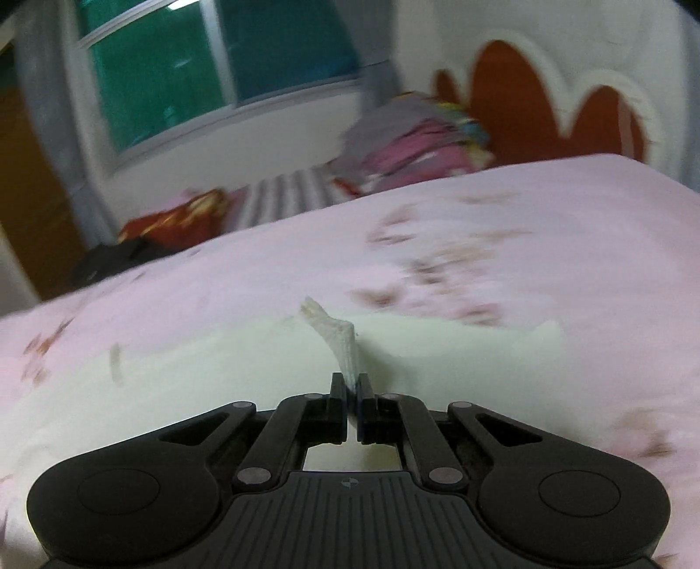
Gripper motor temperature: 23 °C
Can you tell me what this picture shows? A black two-fingered gripper is pinching a bit of pale fabric spread on a pink floral bed, with a window, curtains and a pile of cloth in the background.
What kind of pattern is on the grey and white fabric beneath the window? Stripes
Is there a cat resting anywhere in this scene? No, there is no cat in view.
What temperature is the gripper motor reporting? The gripper motor is reporting 23 °C.
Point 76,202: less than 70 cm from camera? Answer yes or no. no
